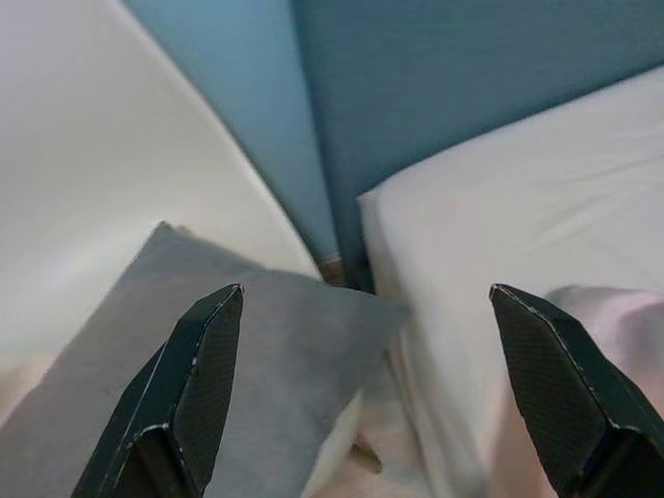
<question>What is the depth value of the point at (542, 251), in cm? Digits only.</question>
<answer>43</answer>
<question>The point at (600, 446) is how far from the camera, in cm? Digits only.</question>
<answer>7</answer>
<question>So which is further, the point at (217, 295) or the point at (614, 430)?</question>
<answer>point at (217, 295)</answer>
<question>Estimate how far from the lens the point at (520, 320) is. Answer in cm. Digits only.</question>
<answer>10</answer>
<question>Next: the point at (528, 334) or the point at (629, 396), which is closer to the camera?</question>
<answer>point at (629, 396)</answer>
